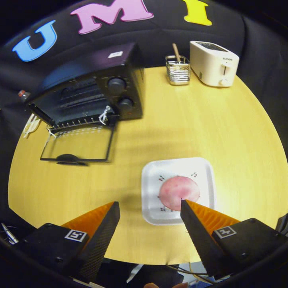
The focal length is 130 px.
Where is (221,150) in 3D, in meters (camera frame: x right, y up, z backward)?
(0.195, -0.017, -0.282)

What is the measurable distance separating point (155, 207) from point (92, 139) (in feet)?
0.933

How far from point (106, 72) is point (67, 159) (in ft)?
0.904

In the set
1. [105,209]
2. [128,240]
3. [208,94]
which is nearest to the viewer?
[105,209]

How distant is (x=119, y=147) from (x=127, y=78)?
201 millimetres

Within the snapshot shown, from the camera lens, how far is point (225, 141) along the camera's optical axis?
29.2cm

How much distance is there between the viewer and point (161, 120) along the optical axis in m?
0.364

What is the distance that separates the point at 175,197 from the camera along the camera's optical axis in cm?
24.1

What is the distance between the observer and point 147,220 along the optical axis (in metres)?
0.225

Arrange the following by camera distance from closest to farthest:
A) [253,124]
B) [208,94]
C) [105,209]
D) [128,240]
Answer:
[105,209] < [128,240] < [253,124] < [208,94]

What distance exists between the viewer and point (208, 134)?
31.3 cm

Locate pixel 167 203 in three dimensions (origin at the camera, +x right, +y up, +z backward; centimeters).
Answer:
(4.7, -14.3, -23.9)

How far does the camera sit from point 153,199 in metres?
0.253

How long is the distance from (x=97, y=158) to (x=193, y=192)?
0.792 feet

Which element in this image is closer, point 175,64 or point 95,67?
point 95,67

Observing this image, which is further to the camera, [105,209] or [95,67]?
[95,67]

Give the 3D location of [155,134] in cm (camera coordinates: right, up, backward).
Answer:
(3.0, 2.9, -34.3)

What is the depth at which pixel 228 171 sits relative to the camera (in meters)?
0.250

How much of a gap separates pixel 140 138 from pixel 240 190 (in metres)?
0.301

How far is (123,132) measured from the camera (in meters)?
0.366

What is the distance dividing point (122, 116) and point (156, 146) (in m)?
0.139

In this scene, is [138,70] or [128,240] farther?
[138,70]

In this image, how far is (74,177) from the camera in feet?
1.046
